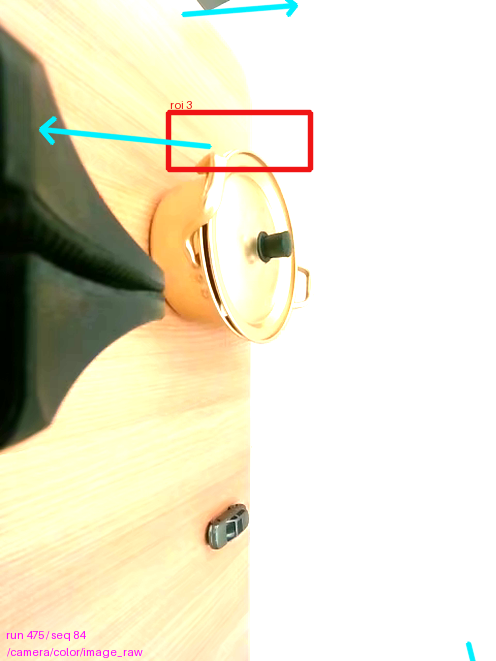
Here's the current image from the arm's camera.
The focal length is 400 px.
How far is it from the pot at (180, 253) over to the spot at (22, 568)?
231 millimeters
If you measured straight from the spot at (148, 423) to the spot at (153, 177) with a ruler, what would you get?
212 millimeters
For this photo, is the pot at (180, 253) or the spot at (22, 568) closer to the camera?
the spot at (22, 568)
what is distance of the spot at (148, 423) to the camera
336 millimeters
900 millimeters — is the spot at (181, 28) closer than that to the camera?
yes
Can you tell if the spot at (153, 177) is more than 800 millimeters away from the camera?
no
